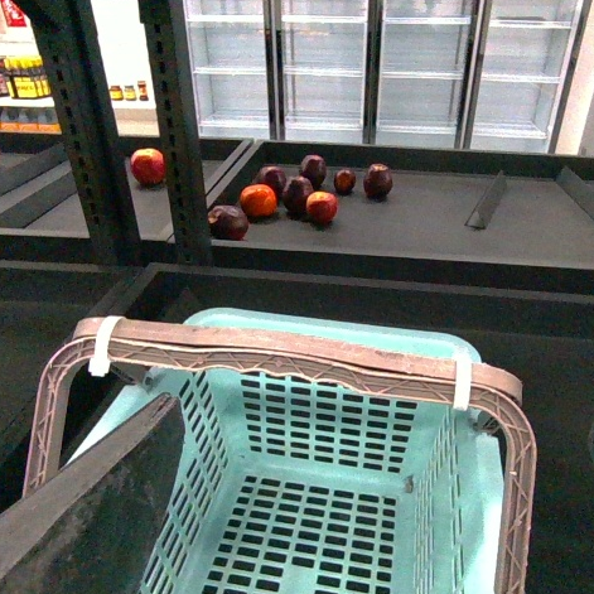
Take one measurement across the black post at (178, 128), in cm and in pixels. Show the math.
Physical size ≈ 5.5 cm
Edges: (159, 131), (196, 126)
Size in the image = √((196 - 159)² + (131 - 126)²) = 37 px
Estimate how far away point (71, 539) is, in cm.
6.8
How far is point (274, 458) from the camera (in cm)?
58.8
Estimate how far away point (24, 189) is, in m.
1.42
